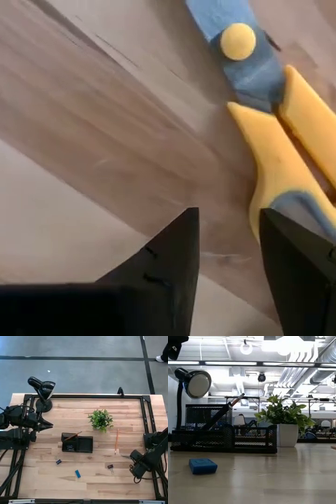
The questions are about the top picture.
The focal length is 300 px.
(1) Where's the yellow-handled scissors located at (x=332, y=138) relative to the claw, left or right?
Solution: Right.
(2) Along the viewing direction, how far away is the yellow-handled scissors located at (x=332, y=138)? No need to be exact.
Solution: Around 11 cm.
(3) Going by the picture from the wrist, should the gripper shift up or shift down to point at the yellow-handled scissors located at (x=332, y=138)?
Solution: Up.
